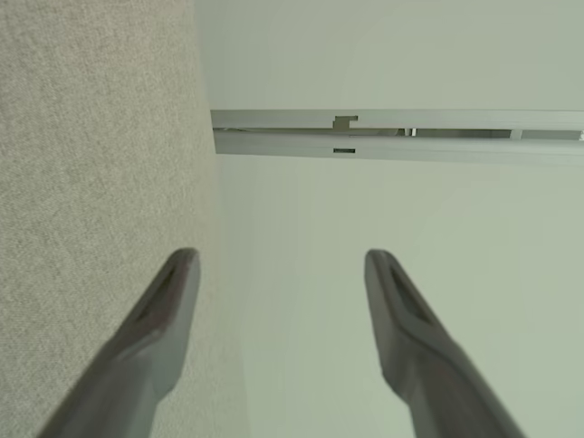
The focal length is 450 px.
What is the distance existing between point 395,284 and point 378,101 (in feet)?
2.028

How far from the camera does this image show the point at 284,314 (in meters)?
0.938

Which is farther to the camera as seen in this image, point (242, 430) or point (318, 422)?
point (318, 422)

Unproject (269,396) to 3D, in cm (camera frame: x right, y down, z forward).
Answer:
(-5.6, 45.6, 110.3)

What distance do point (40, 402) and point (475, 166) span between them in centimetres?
68.7

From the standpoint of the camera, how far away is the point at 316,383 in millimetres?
1049

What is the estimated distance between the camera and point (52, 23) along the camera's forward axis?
17.1 cm

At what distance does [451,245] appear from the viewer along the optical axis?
79.1cm

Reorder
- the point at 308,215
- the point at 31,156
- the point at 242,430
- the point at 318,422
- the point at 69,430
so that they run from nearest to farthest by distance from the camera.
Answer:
the point at 69,430, the point at 31,156, the point at 242,430, the point at 308,215, the point at 318,422

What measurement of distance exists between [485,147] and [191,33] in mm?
519

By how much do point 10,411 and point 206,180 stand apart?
249mm

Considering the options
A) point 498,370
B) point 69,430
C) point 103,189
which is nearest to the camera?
point 69,430

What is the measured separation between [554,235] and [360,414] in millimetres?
634

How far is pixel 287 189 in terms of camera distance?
30.49 inches

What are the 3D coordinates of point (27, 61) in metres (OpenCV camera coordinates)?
(-0.098, -0.059, 0.159)

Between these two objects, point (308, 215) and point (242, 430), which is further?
point (308, 215)

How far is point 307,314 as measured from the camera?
929 millimetres

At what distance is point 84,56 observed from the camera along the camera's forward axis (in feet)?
0.630

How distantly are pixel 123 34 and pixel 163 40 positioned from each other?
0.181 feet

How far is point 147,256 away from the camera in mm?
254

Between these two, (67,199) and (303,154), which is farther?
(303,154)

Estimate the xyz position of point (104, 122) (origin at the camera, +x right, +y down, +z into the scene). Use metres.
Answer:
(-0.090, -0.047, 0.208)

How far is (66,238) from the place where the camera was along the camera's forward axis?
0.183 metres
